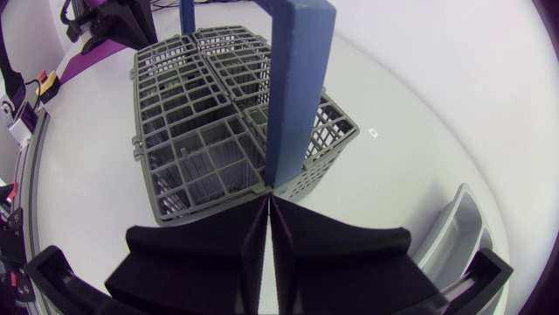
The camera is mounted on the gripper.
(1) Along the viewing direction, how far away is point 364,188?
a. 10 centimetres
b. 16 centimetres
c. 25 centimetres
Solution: c
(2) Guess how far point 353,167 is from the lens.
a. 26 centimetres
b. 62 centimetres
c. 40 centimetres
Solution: a
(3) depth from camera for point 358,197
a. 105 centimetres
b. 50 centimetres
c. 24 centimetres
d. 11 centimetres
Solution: c
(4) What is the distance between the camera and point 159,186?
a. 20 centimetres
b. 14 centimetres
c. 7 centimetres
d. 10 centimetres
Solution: d
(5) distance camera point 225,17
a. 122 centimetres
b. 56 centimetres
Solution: b
